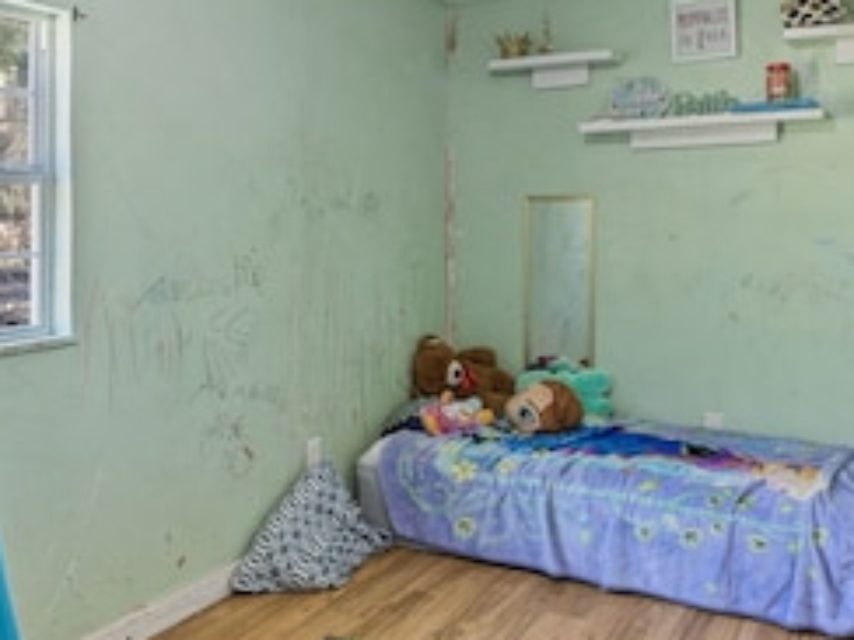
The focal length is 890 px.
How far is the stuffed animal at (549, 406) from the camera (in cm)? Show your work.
Opposite edges: (504, 408), (583, 408)
Actual size ~ 33.3 cm
Size in the image = 583 - 504 = 79 px
Depth = focal length * actual size / size in the image = 890 * 33.3 / 79 = 375.2 cm
